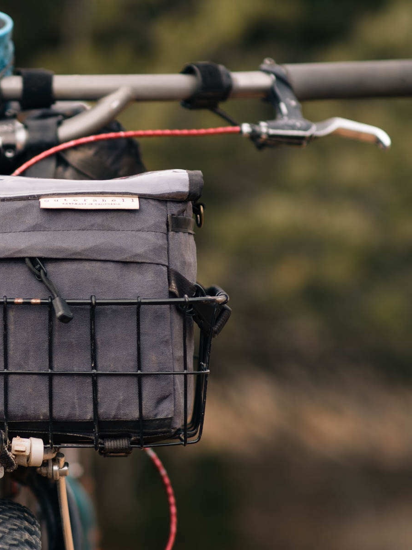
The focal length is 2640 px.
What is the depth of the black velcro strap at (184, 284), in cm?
200.7
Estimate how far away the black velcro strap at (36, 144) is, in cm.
220.5
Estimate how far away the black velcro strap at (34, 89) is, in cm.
224.7
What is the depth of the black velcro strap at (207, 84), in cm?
229.4
